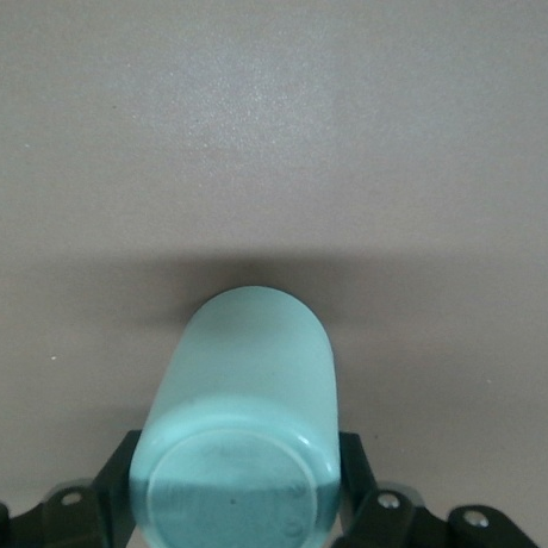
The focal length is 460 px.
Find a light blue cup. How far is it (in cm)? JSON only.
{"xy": [235, 465], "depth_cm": 11.7}
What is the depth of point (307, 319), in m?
0.18
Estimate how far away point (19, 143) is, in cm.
18.0
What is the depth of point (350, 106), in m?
0.18
